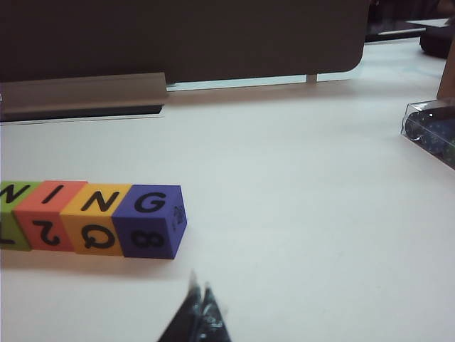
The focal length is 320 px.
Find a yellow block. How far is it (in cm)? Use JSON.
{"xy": [86, 216], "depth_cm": 29.6}
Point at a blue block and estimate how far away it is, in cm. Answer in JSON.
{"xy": [149, 219], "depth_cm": 28.6}
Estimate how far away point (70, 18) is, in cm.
65.3
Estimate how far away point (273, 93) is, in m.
0.705
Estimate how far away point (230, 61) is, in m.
0.695
